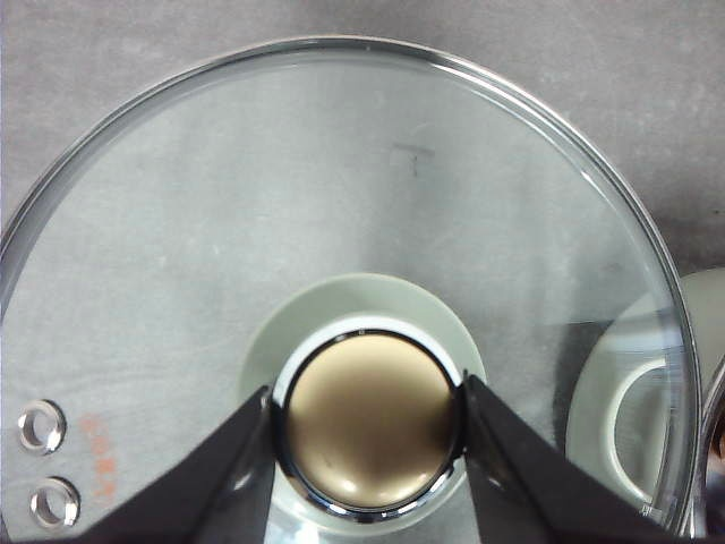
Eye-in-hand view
Q1. Estimate depth: pixel (235, 260).
(A) 0.169 metres (B) 0.364 metres (C) 0.079 metres
A1. (B) 0.364 metres

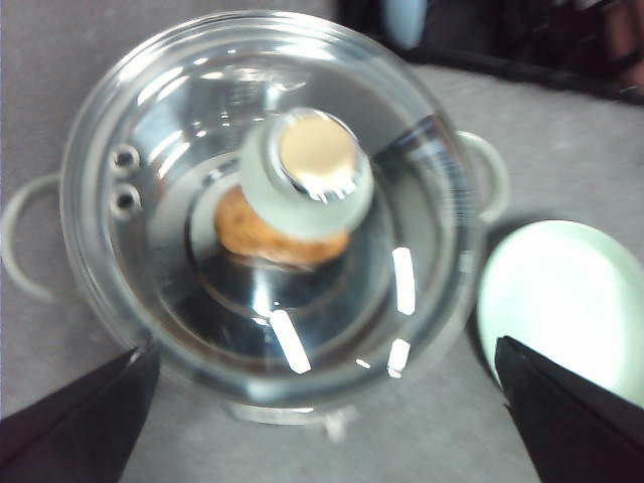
Q2. Estimate depth: pixel (167, 32).
(A) 0.270 metres (B) 0.509 metres (C) 0.957 metres (D) 0.144 metres
A2. (A) 0.270 metres

